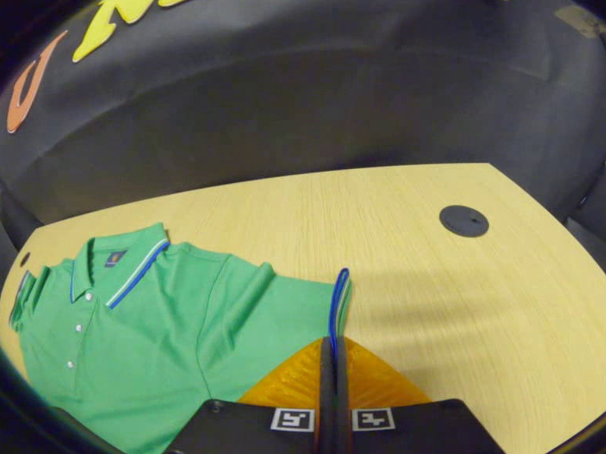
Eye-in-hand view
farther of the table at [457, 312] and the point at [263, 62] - The point at [263, 62]
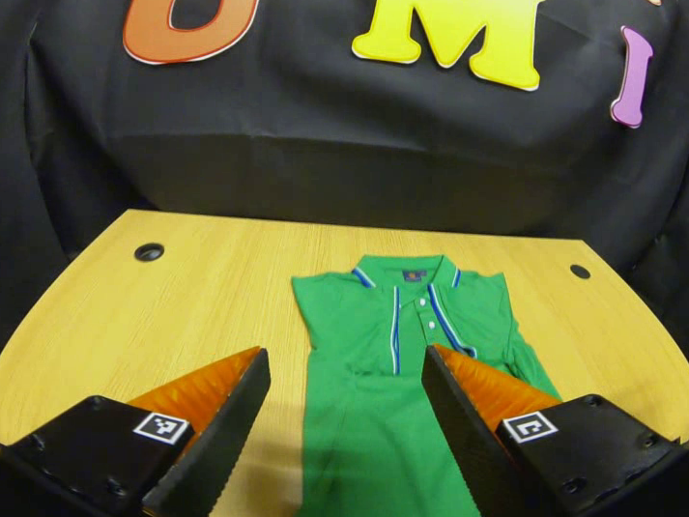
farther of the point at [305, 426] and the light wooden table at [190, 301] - The light wooden table at [190, 301]
